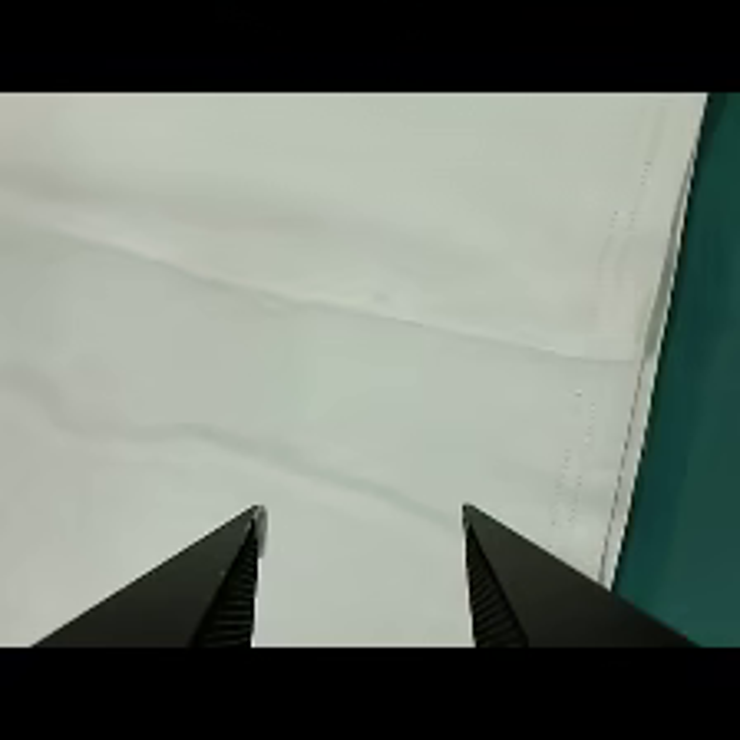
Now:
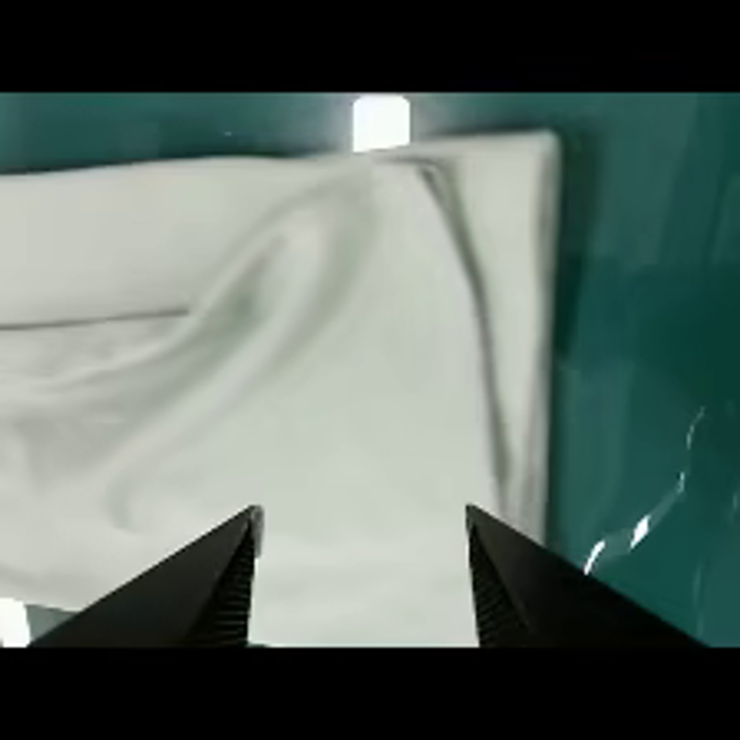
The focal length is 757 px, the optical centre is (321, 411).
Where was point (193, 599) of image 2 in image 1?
on the gripper
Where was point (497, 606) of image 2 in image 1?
on the gripper
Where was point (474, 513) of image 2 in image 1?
on the gripper
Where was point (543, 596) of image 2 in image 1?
on the gripper
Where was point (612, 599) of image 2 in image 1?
on the gripper
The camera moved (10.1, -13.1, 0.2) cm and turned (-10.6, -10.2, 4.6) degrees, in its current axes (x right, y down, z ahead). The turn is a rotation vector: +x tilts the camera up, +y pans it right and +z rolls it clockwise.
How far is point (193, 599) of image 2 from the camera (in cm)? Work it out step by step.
Same point in image 1: it moves with the camera, so can't triangulate
Depth by eye ≈ 12.2 cm
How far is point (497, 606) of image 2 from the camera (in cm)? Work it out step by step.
Same point in image 1: it moves with the camera, so can't triangulate
Depth by eye ≈ 14.0 cm
